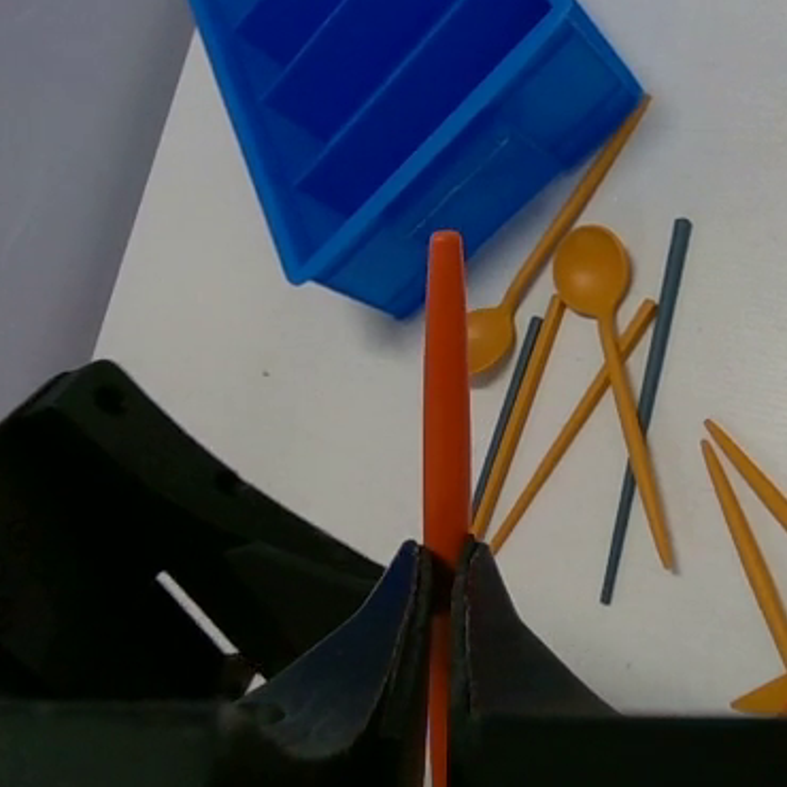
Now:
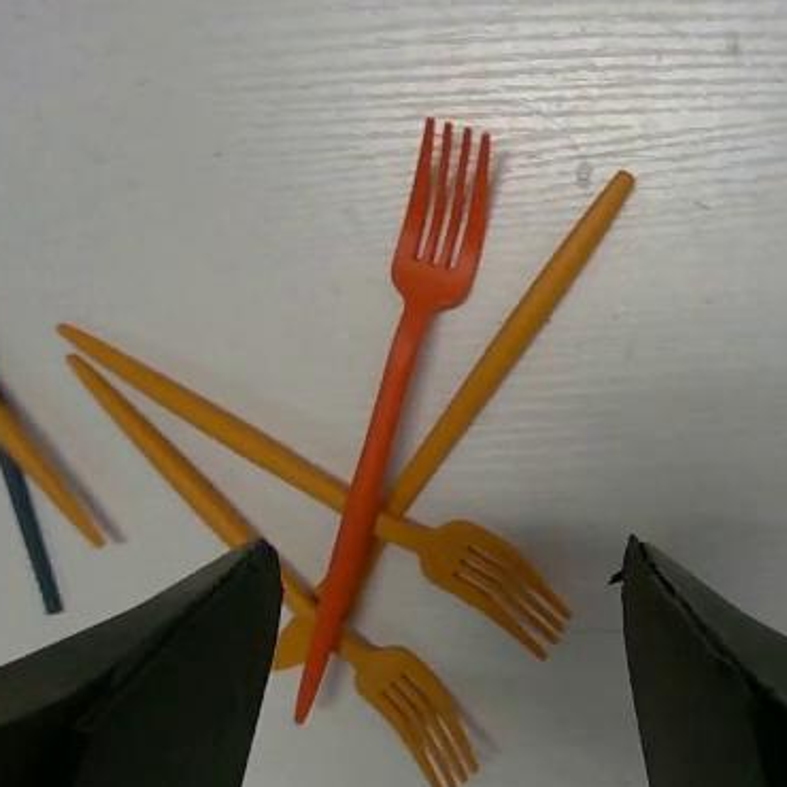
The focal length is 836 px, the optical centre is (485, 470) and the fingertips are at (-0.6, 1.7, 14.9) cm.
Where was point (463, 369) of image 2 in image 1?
out of view
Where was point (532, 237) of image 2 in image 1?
out of view
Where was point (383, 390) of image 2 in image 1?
out of view
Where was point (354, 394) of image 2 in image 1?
out of view
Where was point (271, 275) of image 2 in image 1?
out of view
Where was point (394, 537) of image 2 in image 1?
out of view
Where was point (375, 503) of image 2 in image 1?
out of view
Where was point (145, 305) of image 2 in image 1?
[772, 425]
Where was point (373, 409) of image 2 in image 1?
out of view
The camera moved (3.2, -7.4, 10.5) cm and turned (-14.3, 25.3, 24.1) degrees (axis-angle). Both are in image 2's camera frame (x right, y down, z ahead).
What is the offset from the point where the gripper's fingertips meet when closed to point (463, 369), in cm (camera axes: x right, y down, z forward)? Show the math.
In image 1: out of view, so can't triangulate
Depth by eye ≈ 23.6 cm
Right of the camera = (x - centre x) · depth / focal length = (463 - 485) · 23.6 / 836 = -0.6 cm
Down from the camera = (y - centre y) · depth / focal length = (369 - 470) · 23.6 / 836 = -2.9 cm
From the fingertips = (right, down, depth) - fingertips = (-0.6, -2.9, 23.6) - (-0.6, 1.7, 14.9) = (0.0, -4.6, 8.7) cm
Between the fingers? no
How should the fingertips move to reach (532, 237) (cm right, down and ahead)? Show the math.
In image 1: out of view, so can't triangulate
Depth by eye ≈ 22.4 cm
Right of the camera = (x - centre x) · depth / focal length = (532 - 485) · 22.4 / 836 = 1.3 cm
Down from the camera = (y - centre y) · depth / focal length = (237 - 470) · 22.4 / 836 = -6.2 cm
From the fingertips = (right, down, depth) - fingertips = (1.3, -6.2, 22.4) - (-0.6, 1.7, 14.9) = (1.9, -7.9, 7.5) cm
Between the fingers? no
